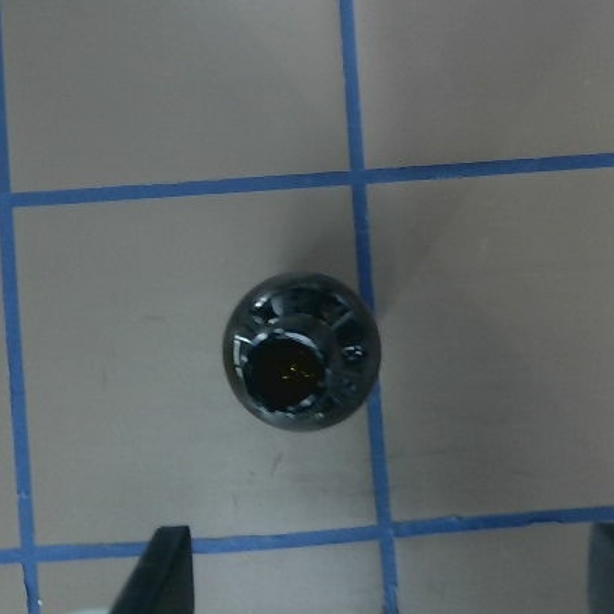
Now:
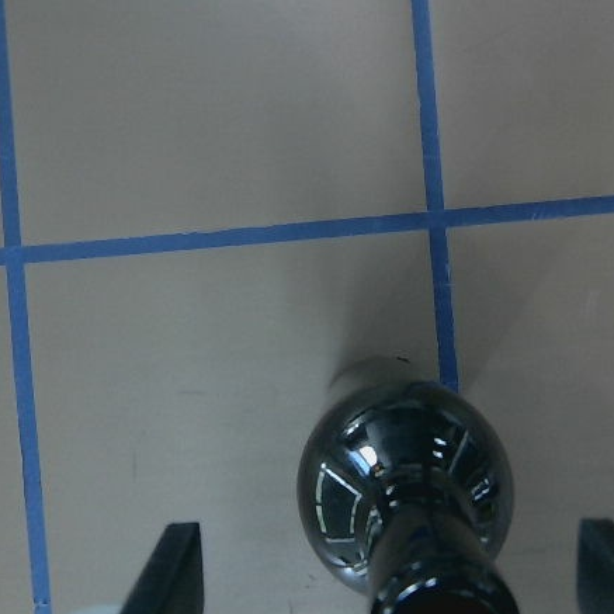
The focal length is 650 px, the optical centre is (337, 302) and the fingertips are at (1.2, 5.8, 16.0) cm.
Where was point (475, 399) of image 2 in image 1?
[388, 326]
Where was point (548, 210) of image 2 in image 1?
[449, 171]
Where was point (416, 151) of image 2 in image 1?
[341, 120]
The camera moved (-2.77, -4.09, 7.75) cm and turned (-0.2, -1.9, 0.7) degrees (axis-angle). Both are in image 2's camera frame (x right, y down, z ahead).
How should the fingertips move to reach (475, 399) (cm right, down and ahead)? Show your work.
In image 1: (388, 326)
Lens distortion: small
Corrected for the turn = (388, 326) rotated by (0.2, 1.9, -0.7) degrees = (410, 323)
Shift in y = 323 - 399 = -76 px
Pixels from centre = 323 - 302 = 21 px
Depth = (focal length × move down - pixels from centre × move ahead) / shift = (650 × (-4.09) - 21 × 7.75) / (-76) = (-2658.5 - 162.75) / (-76) = -2821.25 / (-76) = 37.1 cm
Right of the camera = (x - centre x) × depth / focal length = (475 - 337) × 37.1 / 650 = 7.9 cm
Down from the camera = (y - centre y) × depth / focal length = (399 - 302) × 37.1 / 650 = 5.5 cm
From the fingertips = (right, down, depth) - fingertips = (7.9, 5.5, 37.1) - (1.2, 5.8, 16.0) = (6.7, -0.3, 21.1) cm
Would the fingertips close on that exact spot? no
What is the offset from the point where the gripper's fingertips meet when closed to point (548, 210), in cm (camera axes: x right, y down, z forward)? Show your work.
In image 1: (449, 171)
Lens distortion: small
Corrected for the turn = (449, 171) rotated by (0.2, 1.9, -0.7) degrees = (470, 166)
Shift in x = 470 - 548 = -78 px
Pixels from centre = 470 - 337 = 133 px
Depth = (focal length × move right - pixels from centre × move ahead) / shift = (650 × (-2.77) - 133 × 7.75) / (-78) = (-1800.5 - 1030.75) / (-78) = -2831.25 / (-78) = 36.3 cm
Right of the camera = (x - centre x) × depth / focal length = (548 - 337) × 36.3 / 650 = 11.8 cm
Down from the camera = (y - centre y) × depth / focal length = (210 - 302) × 36.3 / 650 = -5.1 cm
From the fingertips = (right, down, depth) - fingertips = (11.8, -5.1, 36.3) - (1.2, 5.8, 16.0) = (10.6, -10.9, 20.3) cm
Would the fingertips close on that exact spot? no
